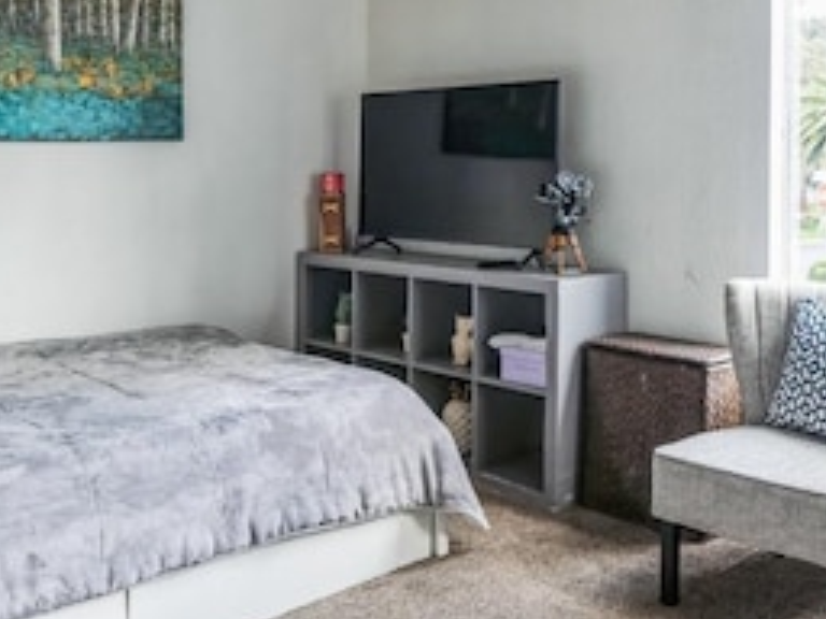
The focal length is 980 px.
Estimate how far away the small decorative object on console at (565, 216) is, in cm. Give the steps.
Opposite edges: (567, 170), (560, 273)
Real span: about 38.7 cm
Apparent span = sqrt((567 - 560)^2 + (273 - 170)^2) = 103 px
Distance = focal length * real span / apparent span = 980 * 38.7 / 103 = 368.2 cm
